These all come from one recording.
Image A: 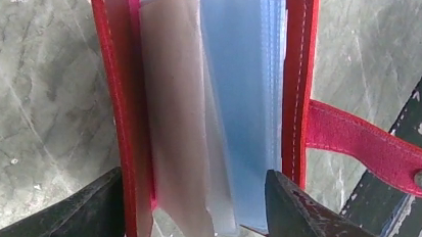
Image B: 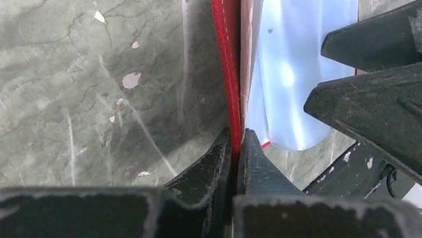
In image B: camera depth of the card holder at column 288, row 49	168 millimetres
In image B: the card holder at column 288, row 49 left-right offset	right by 17 millimetres
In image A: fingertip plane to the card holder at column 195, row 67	23 millimetres
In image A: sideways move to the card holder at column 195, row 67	left by 8 millimetres
